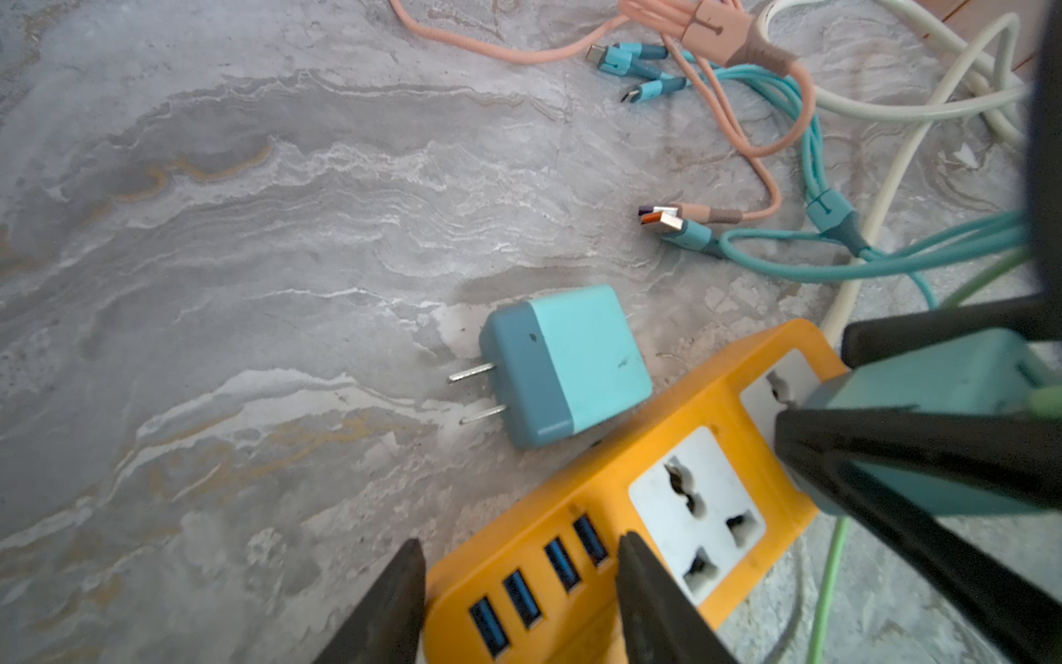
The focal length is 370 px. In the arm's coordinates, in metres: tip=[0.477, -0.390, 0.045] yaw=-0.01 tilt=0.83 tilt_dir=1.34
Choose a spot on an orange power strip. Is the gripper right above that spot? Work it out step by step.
Orange power strip: at (521, 591)
Spot straight below the gripper: (522, 550)
Error right in the picture ≈ -0.002 m
Error up in the picture ≈ -0.007 m
Picture right, in the arm's axes = (cos(yaw), sin(yaw)) = (cos(-0.01), sin(-0.01)) = (1.000, -0.010)
Picture up, in the arm's axes = (-sin(yaw), cos(yaw)) = (0.010, 1.000)
Move = error right × picture right + error up × picture up = -0.002 × (1.000, -0.010) + (-0.007) × (0.010, 1.000) = (-0.002, -0.007) m
Target = tip + move = (0.477, -0.390) + (-0.002, -0.007) = (0.475, -0.397) m
Distance to move = √((-0.002)² + (-0.007)²) = 0.007 m
Lined up (within 0.02 m)? 0.007 < 0.02, so yes
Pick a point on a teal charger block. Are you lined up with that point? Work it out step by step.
Teal charger block: at (569, 374)
Spot straight below the gripper: (522, 550)
Error right in the picture ≈ 0.014 m
Error up in the picture ≈ 0.042 m
Picture right, in the arm's axes = (cos(yaw), sin(yaw)) = (cos(-0.01), sin(-0.01)) = (1.000, -0.010)
Picture up, in the arm's axes = (-sin(yaw), cos(yaw)) = (0.010, 1.000)
Move = error right × picture right + error up × picture up = 0.014 × (1.000, -0.010) + 0.042 × (0.010, 1.000) = (0.014, 0.042) m
Target = tip + move = (0.477, -0.390) + (0.014, 0.042) = (0.491, -0.348) m
Distance to move = √(0.014² + 0.042²) = 0.044 m
Lined up (within 0.02 m)? 0.044 ≥ 0.02, so no
